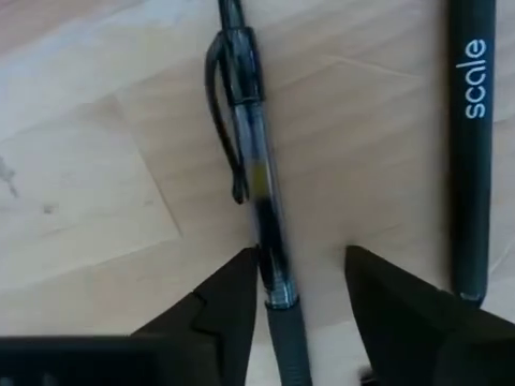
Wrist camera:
how much to move the arm left or right and up or down so it lines up with the dark grip @ (290,341)
(Unit: m) Use a full sentence. -> For a straight-on approach to the dark grip @ (290,341), shift the end effector 0.004 m to the left and 0.016 m down.
